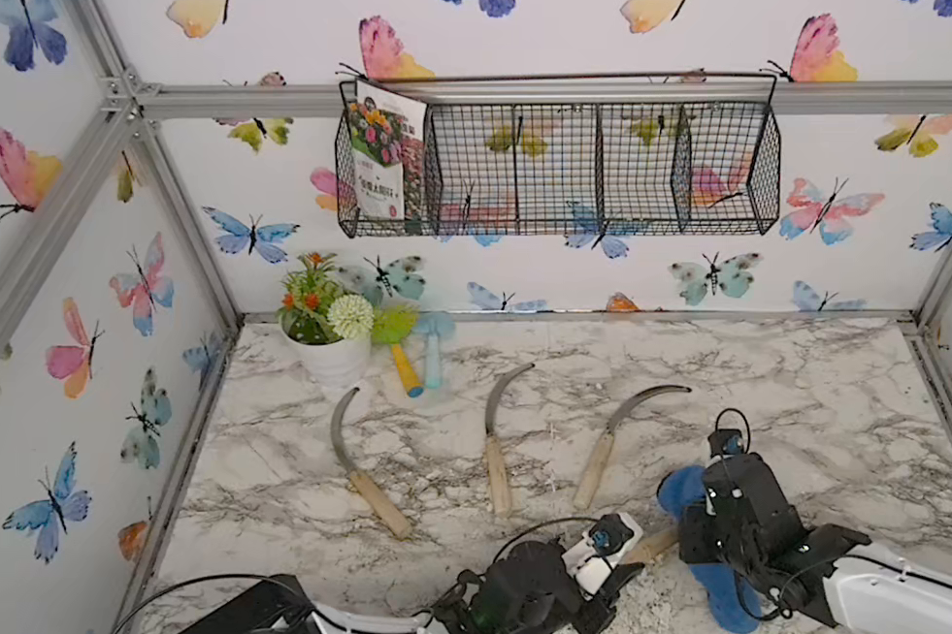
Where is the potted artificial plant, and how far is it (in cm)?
(326, 324), 102.3 cm
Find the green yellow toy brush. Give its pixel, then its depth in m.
(393, 328), 1.197 m
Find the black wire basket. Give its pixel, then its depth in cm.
(703, 149), 98.6 cm
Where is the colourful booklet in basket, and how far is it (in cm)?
(385, 129), 89.1 cm
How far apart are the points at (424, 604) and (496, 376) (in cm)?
38.2
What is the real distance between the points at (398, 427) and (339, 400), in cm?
10.6
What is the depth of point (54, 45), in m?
0.84
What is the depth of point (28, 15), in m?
0.80
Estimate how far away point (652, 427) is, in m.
1.09
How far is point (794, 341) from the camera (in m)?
1.20
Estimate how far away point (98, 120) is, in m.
0.91
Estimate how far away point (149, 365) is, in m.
1.06
